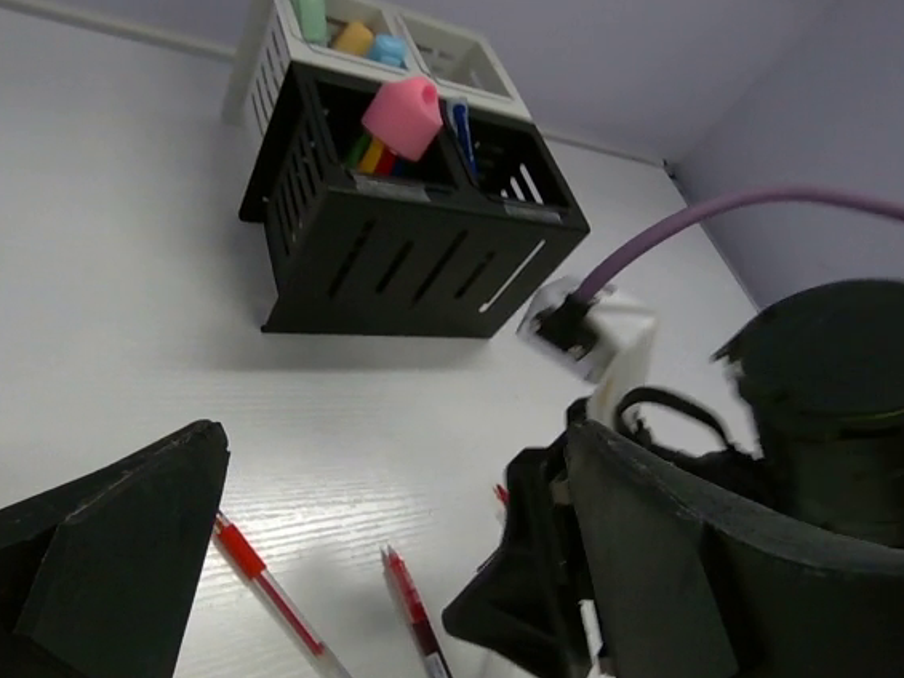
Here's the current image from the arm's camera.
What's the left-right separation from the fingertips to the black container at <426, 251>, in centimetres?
right 1.1 centimetres
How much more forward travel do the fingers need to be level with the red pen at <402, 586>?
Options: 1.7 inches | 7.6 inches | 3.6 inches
1.7 inches
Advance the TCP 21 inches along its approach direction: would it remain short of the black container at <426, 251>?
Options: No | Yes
No
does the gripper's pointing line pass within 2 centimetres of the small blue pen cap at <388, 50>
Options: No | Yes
No
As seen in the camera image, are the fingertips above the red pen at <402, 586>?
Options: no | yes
yes
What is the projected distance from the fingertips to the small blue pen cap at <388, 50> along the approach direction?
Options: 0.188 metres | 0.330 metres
0.330 metres
